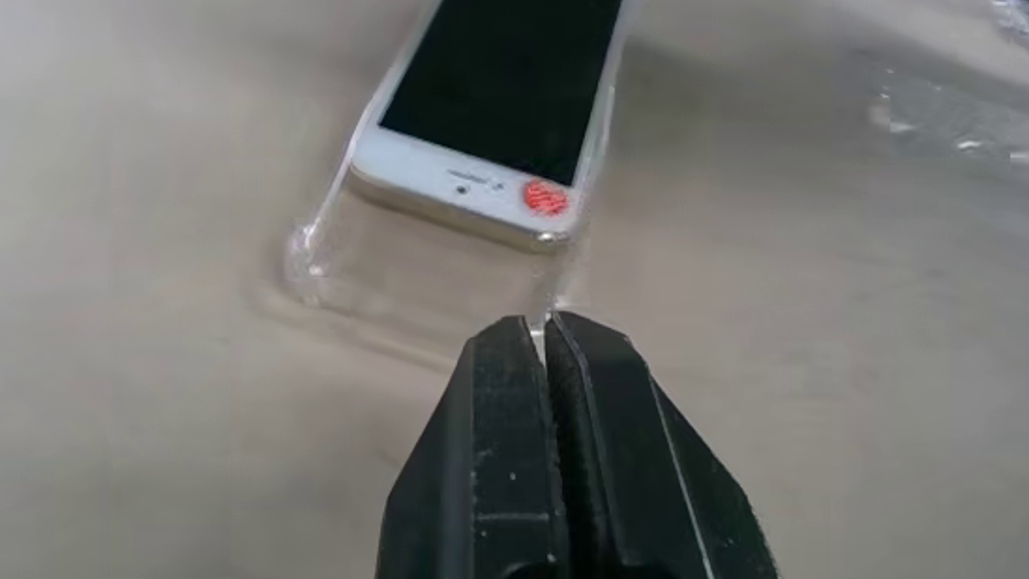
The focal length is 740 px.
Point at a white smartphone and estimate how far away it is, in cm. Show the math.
Location: (480, 133)
Edge pixels: (406, 47), (606, 116)
Size in pixels = √((606 − 406)² + (116 − 47)²) = 212 px
Actual size ≈ 5.2 cm
Depth = focal length × actual size ÷ size in pixels = 740 × 5.2 ÷ 212 = 18.2 cm
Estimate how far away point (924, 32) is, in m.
0.272
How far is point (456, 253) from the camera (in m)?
0.155
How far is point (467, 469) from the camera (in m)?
0.065
